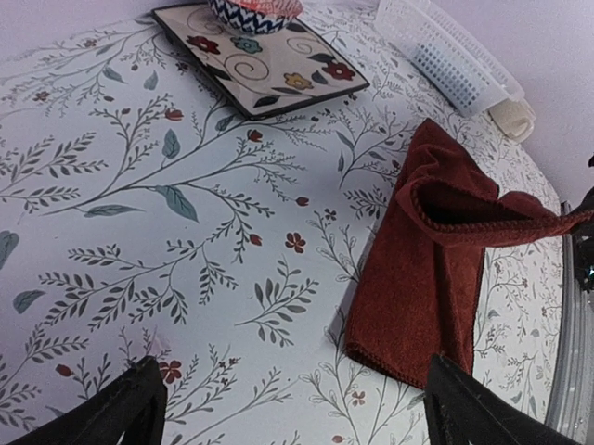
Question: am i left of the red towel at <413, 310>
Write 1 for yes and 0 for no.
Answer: 1

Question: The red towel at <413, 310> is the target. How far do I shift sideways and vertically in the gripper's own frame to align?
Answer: Right 9.7 cm, down 8.5 cm

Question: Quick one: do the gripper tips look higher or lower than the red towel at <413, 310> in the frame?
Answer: Lower

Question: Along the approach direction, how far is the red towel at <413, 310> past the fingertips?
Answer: Around 12.3 cm

